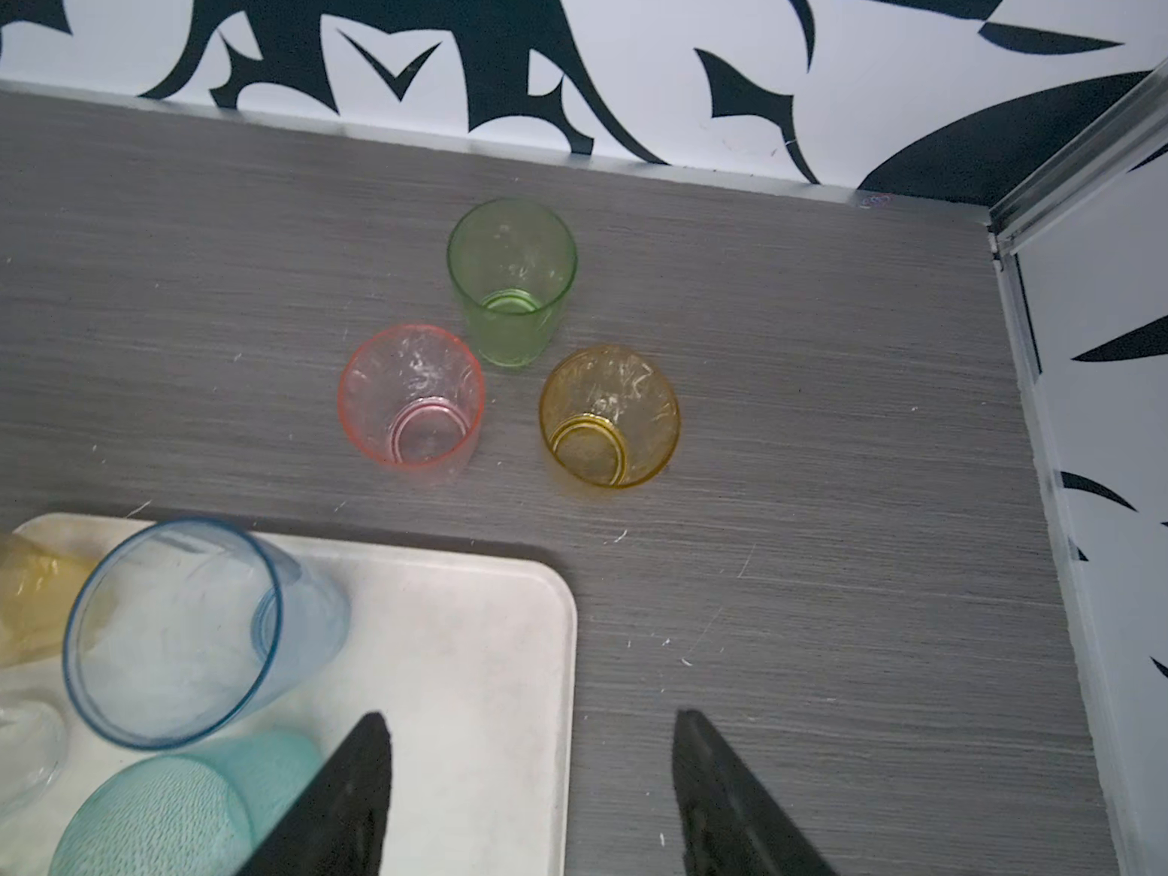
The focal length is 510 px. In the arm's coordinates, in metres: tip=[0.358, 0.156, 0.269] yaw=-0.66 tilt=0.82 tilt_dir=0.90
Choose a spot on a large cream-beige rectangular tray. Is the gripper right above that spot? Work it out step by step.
Large cream-beige rectangular tray: pixel (467, 614)
Where the gripper would land: (540, 668)
Gap right in the image: about -0.050 m
Gap up in the image: about 0.031 m
Image right, in the arm's axes = (cos(yaw), sin(yaw)) = (cos(-0.66), sin(-0.66)) = (0.790, -0.613)
Image up, in the arm's axes = (-sin(yaw), cos(yaw)) = (0.613, 0.790)
Move = gap right * image right + gap up * image up = -0.050 * (0.790, -0.613) + 0.031 * (0.613, 0.790) = (-0.020, 0.055) m
New position = tip + move = (0.358, 0.156) + (-0.020, 0.055) = (0.338, 0.211) m
Length of the move = sqrt((-0.020)^2 + 0.055^2) = 0.059 m
Lined up (within 0.02 m)? 0.059 >= 0.02, so no
